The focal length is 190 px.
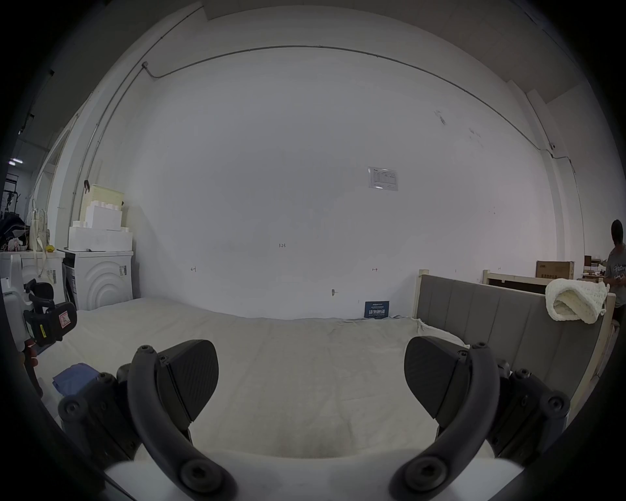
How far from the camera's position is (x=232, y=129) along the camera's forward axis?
115.5cm

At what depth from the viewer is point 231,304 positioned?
1.145 meters

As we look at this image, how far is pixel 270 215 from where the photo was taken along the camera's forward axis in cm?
116.5

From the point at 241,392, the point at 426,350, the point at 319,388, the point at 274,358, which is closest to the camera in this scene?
the point at 426,350

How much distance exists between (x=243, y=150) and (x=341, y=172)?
73.1cm

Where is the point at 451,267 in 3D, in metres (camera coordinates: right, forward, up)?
(1.104, 1.212, -0.133)

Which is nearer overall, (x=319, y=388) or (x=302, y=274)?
(x=319, y=388)

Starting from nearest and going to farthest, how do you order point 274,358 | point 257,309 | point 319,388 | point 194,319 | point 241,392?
point 241,392 < point 319,388 < point 274,358 < point 194,319 < point 257,309

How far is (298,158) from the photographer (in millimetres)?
1175

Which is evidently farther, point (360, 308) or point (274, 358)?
point (360, 308)

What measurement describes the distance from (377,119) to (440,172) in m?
0.681

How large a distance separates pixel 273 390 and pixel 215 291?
0.907 m

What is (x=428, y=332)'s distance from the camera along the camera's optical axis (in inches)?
30.58

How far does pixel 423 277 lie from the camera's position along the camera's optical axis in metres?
1.080

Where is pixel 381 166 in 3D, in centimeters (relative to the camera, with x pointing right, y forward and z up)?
(49.4, 119.7, 61.4)

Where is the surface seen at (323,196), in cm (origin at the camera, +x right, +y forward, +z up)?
(6.4, 118.0, 35.4)

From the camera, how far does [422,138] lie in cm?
121.4

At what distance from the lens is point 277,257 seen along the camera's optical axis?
1.164 meters

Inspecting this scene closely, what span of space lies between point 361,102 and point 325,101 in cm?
30.5

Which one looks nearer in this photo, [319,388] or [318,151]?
[319,388]

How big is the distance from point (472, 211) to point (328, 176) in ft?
4.357

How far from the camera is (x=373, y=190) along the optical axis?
1.193m

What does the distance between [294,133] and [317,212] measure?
24.79 inches
